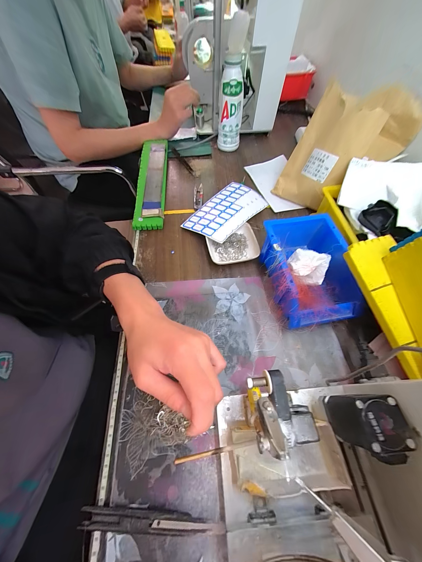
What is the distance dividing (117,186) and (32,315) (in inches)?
23.17

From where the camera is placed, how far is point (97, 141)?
0.579 metres

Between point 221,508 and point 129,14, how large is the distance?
1987mm

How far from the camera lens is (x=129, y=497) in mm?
230

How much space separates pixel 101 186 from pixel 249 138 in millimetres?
546

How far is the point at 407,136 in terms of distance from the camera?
0.407 m

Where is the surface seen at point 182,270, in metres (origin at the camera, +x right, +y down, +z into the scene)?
(-0.057, -0.021, 0.391)

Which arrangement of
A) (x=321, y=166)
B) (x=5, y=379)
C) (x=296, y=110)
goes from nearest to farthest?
(x=5, y=379), (x=321, y=166), (x=296, y=110)

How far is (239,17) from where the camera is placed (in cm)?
42.2

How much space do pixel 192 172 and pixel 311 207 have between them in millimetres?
333

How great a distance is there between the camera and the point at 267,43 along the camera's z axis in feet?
1.598

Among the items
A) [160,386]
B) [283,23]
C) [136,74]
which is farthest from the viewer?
[136,74]

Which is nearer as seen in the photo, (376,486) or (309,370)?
(376,486)

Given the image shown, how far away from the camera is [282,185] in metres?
0.485

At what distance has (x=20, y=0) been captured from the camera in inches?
14.52

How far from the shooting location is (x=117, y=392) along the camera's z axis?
0.281m

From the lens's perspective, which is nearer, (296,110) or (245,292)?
(245,292)

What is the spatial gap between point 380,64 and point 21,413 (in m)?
0.939

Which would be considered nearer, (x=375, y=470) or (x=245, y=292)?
(x=375, y=470)

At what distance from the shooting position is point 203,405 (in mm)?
146

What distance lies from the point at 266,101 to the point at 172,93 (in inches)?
12.39

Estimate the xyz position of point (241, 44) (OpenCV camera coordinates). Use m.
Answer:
(0.076, -0.593, 0.488)

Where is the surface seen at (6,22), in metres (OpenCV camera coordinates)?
(-0.409, -0.517, 0.389)
